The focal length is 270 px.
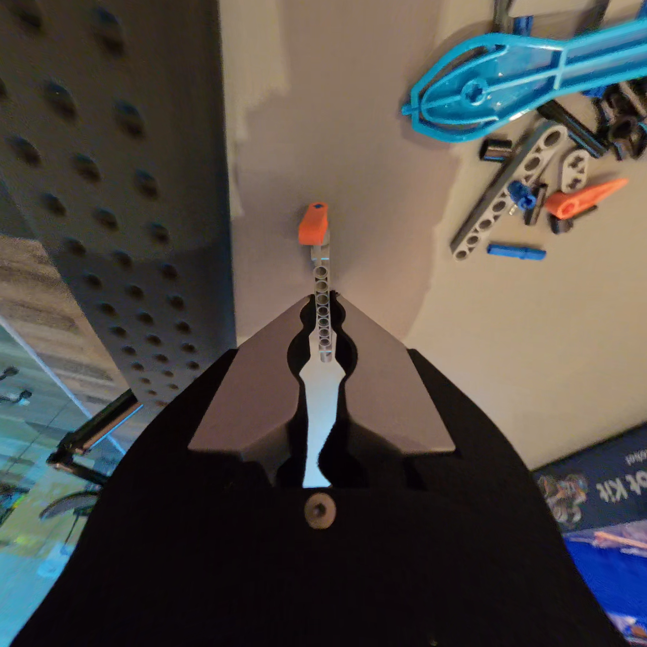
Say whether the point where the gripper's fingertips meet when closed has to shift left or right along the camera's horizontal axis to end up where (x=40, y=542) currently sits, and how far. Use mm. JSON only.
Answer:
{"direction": "left", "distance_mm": 2966}

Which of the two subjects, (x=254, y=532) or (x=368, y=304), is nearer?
(x=254, y=532)

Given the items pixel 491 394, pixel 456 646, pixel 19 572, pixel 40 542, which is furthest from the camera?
pixel 40 542

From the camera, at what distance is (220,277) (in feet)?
0.503

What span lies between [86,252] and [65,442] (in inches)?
12.79

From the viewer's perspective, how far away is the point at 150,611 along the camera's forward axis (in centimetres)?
3.9

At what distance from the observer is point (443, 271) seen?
143mm

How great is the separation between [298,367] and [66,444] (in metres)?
0.401

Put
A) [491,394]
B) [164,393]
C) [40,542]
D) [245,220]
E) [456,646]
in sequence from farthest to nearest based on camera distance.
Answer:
[40,542]
[164,393]
[491,394]
[245,220]
[456,646]

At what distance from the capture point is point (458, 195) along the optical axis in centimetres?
11.7

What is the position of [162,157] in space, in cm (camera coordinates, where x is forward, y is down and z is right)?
(10.4, -6.4, -6.2)

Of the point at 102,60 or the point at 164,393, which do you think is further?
the point at 164,393

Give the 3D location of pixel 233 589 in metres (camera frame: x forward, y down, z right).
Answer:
(0.041, 0.040, -0.013)

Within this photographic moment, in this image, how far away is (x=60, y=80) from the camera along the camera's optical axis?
0.090 m

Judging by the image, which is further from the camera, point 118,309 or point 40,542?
point 40,542

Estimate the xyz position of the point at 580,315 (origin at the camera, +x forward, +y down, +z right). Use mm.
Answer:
(150, -4, 142)

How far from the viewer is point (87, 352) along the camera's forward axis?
162.8cm

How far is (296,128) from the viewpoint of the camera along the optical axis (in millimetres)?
107

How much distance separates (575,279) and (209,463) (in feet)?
0.581

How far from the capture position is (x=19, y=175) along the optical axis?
0.377ft

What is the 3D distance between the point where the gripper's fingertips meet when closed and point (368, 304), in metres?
0.030

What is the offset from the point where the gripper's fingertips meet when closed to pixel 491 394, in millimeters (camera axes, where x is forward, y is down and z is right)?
(59, 70, 130)

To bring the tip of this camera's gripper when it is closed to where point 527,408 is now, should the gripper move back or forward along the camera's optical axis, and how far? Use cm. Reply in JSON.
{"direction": "forward", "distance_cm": 6.5}

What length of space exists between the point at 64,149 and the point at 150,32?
58 millimetres

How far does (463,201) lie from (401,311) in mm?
67

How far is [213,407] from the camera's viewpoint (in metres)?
0.073

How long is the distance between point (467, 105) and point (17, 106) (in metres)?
0.156
